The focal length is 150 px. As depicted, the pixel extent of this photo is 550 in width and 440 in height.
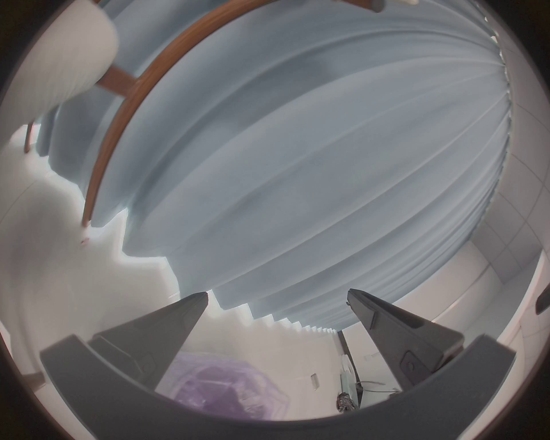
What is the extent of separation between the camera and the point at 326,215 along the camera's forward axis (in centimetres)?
27.1

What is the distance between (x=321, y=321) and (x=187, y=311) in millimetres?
1353

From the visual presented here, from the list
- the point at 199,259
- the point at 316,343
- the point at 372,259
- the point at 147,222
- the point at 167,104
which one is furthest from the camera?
the point at 316,343

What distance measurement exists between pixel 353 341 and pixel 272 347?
1.85 metres

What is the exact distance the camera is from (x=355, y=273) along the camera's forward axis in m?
0.50

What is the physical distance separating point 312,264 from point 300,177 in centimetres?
24.7

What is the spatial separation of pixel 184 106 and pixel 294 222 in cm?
27.5

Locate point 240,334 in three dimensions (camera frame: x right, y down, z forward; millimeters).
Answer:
(-154, 514, 561)

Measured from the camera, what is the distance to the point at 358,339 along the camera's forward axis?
1616 millimetres

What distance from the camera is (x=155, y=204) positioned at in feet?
0.72

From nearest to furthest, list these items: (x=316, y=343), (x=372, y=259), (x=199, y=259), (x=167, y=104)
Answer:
1. (x=167, y=104)
2. (x=199, y=259)
3. (x=372, y=259)
4. (x=316, y=343)

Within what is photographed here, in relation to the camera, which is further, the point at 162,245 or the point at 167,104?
the point at 162,245

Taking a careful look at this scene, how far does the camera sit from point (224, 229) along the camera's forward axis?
0.32m

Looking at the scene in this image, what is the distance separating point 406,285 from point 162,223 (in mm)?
1849

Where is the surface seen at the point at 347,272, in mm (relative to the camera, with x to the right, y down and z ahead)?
(274, 194, 509)

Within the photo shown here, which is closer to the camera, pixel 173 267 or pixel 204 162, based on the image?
pixel 204 162

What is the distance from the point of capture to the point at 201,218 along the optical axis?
0.32 m

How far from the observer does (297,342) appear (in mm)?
875

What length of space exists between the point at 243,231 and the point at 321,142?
0.783ft

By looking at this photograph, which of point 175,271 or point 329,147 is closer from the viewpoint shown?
point 329,147

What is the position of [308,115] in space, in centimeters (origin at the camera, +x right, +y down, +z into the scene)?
(4.8, -15.1, 18.3)

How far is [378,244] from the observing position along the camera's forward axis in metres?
0.49

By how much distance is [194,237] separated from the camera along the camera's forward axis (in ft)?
1.12
